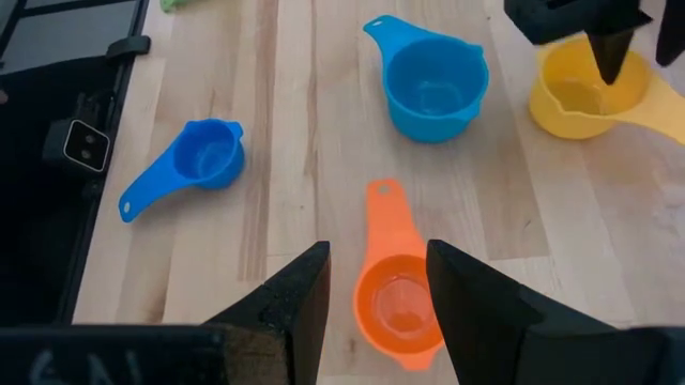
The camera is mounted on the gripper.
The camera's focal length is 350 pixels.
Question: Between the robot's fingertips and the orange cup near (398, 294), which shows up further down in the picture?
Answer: the orange cup near (398, 294)

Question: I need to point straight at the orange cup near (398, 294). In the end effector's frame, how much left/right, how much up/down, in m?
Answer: 0.032 m to the right, then 0.111 m down

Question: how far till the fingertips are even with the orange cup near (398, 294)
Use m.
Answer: about 0.129 m

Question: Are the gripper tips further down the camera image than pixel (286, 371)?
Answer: no

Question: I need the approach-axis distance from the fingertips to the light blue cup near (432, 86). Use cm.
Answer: about 24.9 cm

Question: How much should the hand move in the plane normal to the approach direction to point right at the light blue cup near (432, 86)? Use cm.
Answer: 7.4 cm to the right, then 3.7 cm up

